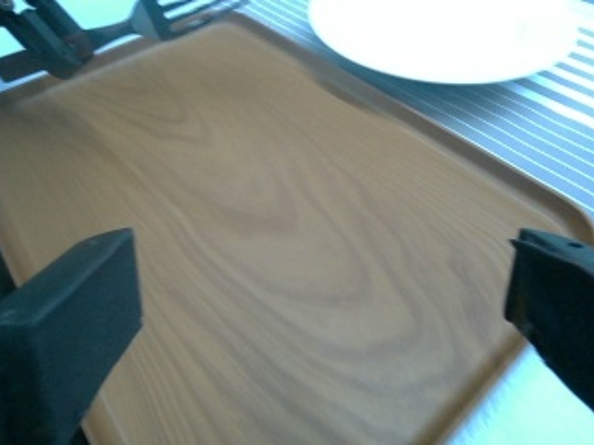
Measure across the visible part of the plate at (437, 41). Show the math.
True size ≈ 18.9 cm
Edges: (323, 41), (574, 41)
Size in pixels = 574 - 323 = 251 px
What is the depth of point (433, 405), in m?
0.18
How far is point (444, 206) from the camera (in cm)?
24.2
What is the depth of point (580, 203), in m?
0.25
